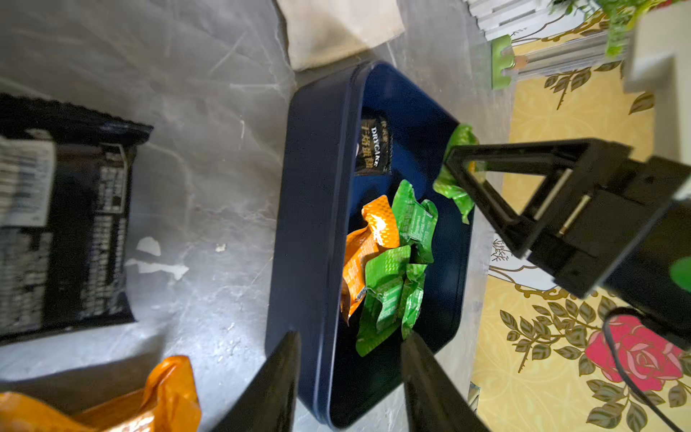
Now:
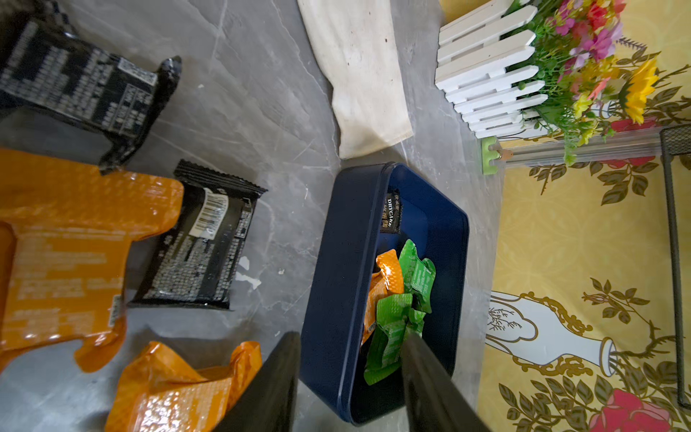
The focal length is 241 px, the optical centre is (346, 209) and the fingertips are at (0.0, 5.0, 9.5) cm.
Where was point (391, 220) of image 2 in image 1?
[377, 157]
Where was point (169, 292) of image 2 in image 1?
out of view
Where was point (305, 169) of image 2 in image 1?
[234, 90]
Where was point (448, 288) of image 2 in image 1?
[453, 231]
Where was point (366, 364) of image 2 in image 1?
[359, 332]
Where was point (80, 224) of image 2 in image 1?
out of view
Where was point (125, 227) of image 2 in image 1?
out of view
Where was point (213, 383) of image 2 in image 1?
[118, 427]
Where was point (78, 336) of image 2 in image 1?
out of view
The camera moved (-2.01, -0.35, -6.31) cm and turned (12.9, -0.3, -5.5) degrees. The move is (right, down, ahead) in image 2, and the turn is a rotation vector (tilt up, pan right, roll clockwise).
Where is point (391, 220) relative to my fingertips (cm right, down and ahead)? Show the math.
Same point in image 1: (377, 157)
Lens distortion: small
With the camera's turn undone = (377, 157) rotated by (-12.9, 0.3, 5.5) degrees = (380, 215)
Disparity in x = 380 − 391 = -11 px
Pixels from centre = 380 − 346 = 34 px
Depth = (focal length × move right − pixels from centre × move ahead) ÷ disparity = (241 × (-2.01) − 34 × (-6.31)) ÷ (-11) = (-484.41 − (-214.54)) ÷ (-11) = -269.87 ÷ (-11) = 24.5 cm
Right of the camera = (x − centre x) × depth ÷ focal length = (391 − 346) × 24.5 ÷ 241 = 4.6 cm
Down from the camera = (y − centre y) × depth ÷ focal length = (220 − 209) × 24.5 ÷ 241 = 1.1 cm
Offset = (right, down, depth) − fingertips = (4.6, 1.1, 24.5) − (0.0, 5.0, 9.5) = (4.6, -3.9, 15.0) cm
Between the fingers? no
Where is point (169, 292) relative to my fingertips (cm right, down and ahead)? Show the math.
Same point in image 1: out of view, so can't triangulate
Estimated depth ≈ 12.6 cm
Right of the camera ≈ -9.3 cm
Down from the camera ≈ 4.1 cm
Offset = (right, down, depth) − fingertips = (-9.3, 4.1, 12.6) − (0.0, 5.0, 9.5) = (-9.3, -0.9, 3.1) cm
Between the fingers? no
